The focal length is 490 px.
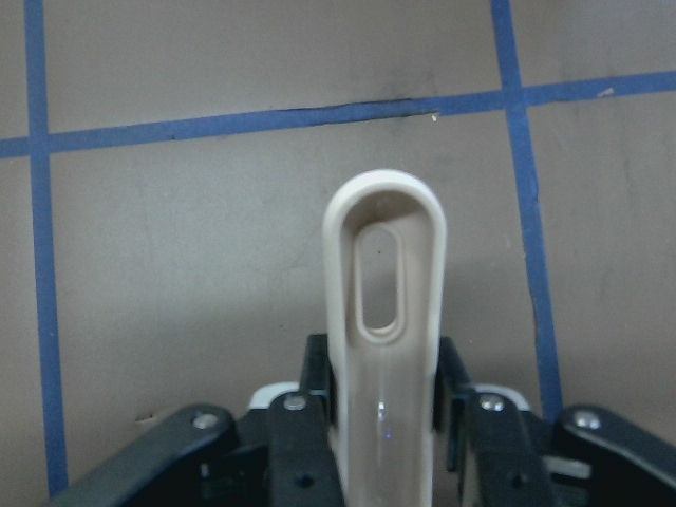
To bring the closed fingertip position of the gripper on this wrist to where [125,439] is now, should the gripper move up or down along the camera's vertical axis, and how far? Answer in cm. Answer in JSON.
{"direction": "down", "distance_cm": 5.3}

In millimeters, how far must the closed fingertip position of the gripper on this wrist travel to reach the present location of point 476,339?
92

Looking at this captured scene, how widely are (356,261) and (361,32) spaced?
150mm

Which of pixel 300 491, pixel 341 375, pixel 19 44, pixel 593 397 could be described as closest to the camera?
pixel 300 491

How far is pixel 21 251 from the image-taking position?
0.248 metres

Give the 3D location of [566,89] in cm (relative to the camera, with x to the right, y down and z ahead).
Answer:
(10.7, -7.9, 24.1)

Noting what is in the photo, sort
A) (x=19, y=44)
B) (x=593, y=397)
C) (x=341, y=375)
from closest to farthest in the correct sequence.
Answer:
(x=341, y=375) < (x=593, y=397) < (x=19, y=44)

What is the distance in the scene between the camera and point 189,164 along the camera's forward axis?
0.811 feet

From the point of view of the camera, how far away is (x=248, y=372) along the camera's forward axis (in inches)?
9.45

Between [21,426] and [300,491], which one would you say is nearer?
[300,491]

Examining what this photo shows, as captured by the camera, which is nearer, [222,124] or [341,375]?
[341,375]

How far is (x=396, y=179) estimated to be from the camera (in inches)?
5.09

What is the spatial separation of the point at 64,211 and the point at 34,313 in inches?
2.08

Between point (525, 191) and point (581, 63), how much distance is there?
0.069 m

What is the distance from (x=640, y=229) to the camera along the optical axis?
23.6 centimetres

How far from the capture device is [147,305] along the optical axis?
0.244 meters

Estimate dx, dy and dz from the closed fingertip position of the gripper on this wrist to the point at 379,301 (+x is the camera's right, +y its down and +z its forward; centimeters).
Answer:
(0.4, -1.4, 7.9)

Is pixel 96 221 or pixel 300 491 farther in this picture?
pixel 96 221

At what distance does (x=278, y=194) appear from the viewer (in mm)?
244

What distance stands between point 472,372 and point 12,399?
0.227m

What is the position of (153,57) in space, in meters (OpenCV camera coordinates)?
(-0.098, -0.099, 0.251)

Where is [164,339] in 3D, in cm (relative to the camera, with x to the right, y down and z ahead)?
(-9.0, 4.3, 24.3)

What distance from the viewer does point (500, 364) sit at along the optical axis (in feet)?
0.770

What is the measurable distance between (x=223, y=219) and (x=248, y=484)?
6.34 inches

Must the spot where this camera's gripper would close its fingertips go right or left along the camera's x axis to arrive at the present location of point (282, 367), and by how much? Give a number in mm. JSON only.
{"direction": "left", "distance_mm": 43}

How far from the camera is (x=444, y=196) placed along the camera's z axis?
9.47 inches
